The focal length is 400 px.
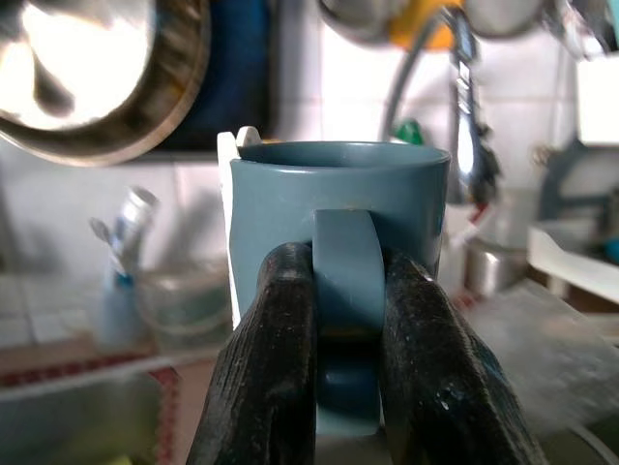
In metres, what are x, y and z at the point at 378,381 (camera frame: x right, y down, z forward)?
(0.014, 0.031, 0.081)

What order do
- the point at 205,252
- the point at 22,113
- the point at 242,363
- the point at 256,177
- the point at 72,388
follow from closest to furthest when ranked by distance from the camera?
1. the point at 242,363
2. the point at 256,177
3. the point at 22,113
4. the point at 72,388
5. the point at 205,252

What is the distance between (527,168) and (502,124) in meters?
0.087

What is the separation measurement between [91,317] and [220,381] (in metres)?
0.452

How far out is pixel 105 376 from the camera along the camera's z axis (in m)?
0.413

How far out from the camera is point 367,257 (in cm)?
8.1

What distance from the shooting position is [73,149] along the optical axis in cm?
39.7

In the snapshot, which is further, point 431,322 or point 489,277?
point 489,277

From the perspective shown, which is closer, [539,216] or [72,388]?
[72,388]

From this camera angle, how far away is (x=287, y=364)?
58mm

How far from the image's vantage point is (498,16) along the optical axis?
1.703ft

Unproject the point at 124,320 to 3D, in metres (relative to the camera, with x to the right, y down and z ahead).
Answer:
(-0.211, 0.101, 0.439)

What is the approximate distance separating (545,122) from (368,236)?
643 mm

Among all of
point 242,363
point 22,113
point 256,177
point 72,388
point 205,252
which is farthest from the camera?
point 205,252

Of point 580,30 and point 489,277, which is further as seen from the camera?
point 489,277

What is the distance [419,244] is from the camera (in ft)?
0.387

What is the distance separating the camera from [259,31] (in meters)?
0.420

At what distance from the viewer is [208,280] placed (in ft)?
1.366

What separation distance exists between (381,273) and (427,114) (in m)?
0.519

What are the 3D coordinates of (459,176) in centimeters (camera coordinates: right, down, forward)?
(13.8, -5.0, 36.2)

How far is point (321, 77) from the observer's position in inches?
19.61

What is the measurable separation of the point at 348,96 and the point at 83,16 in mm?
302
